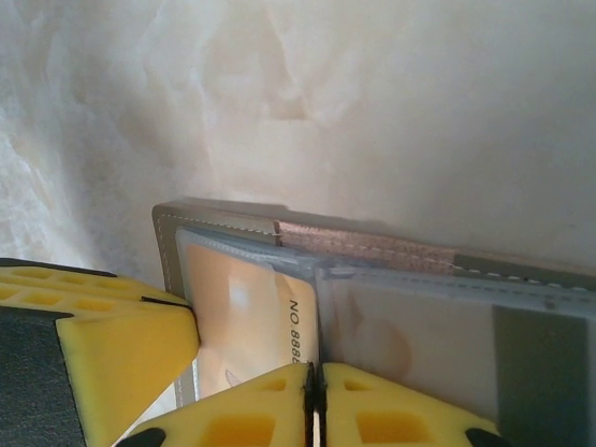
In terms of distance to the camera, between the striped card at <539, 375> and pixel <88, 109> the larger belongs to pixel <88, 109>.
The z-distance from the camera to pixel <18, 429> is 98 millimetres.
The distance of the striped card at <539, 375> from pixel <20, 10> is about 222 millimetres.
